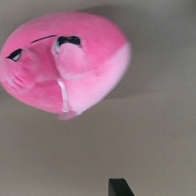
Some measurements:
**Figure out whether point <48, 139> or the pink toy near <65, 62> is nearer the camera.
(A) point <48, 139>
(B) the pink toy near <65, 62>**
B

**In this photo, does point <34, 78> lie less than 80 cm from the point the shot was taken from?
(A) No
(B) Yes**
B

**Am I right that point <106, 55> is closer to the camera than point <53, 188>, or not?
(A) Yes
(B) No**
A

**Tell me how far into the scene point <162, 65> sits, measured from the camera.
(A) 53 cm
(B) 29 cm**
A

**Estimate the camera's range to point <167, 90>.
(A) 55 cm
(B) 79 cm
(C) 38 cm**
A

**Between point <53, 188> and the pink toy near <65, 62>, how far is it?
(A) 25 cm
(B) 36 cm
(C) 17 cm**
B

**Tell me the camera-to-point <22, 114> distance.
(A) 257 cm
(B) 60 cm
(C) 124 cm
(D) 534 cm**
B

